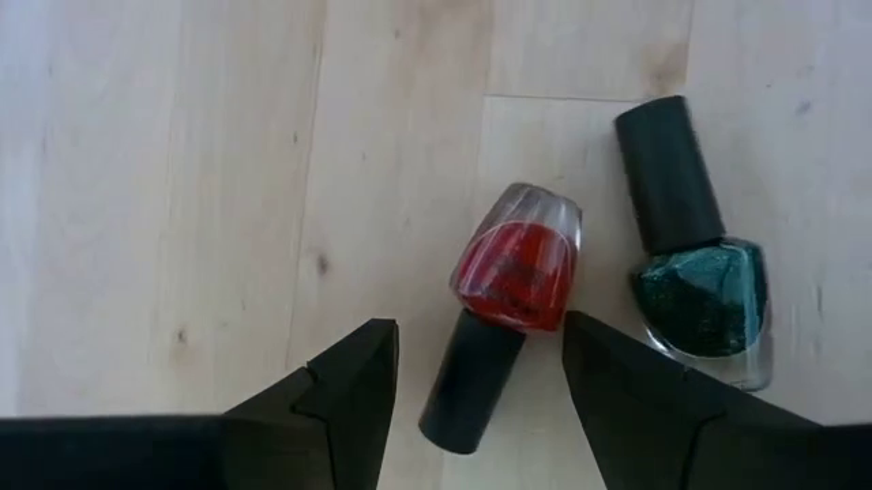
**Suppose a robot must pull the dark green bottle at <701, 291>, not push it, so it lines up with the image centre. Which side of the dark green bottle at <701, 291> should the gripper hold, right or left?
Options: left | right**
left

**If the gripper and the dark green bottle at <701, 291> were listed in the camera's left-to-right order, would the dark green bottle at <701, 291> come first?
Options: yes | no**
no

